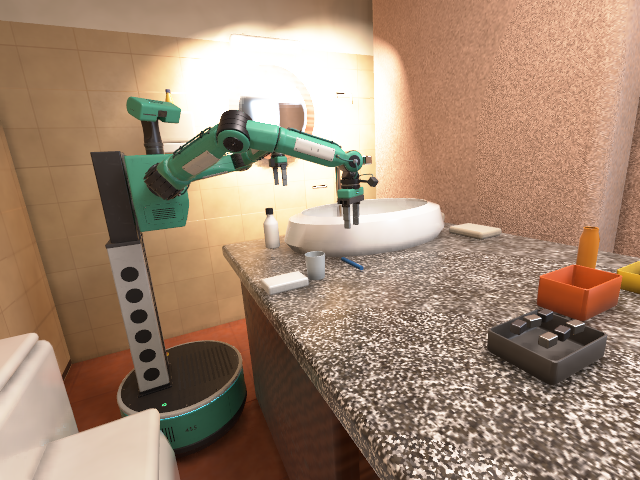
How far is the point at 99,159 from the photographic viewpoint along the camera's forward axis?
120.4 cm

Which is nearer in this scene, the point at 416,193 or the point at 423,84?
the point at 423,84

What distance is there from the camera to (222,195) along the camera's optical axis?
239.1 cm

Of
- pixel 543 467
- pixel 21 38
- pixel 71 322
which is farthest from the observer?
pixel 71 322

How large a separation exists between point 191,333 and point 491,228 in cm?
221.9

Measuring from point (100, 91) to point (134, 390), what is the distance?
1769 mm

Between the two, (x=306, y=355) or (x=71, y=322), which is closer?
(x=306, y=355)

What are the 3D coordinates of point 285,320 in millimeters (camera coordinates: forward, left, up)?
(765, 84, -196)

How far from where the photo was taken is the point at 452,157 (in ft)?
6.137

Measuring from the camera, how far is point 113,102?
1993mm

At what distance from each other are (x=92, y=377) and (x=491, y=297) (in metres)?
2.364

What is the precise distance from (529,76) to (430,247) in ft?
3.044

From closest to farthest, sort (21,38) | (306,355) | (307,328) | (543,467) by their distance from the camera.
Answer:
1. (543,467)
2. (306,355)
3. (307,328)
4. (21,38)

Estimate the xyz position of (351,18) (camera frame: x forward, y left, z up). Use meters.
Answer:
(2.564, -0.257, 1.807)

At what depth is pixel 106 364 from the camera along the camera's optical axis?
2142mm

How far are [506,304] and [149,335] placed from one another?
138.7cm

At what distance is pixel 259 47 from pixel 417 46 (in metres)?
1.091

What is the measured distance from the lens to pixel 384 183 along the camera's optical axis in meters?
2.494

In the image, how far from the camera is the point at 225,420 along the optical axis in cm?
146.0

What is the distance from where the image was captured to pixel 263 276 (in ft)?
3.525

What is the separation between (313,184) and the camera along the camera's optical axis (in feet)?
8.860

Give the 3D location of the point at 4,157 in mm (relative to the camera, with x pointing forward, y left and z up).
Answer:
(1752, 1758, 460)
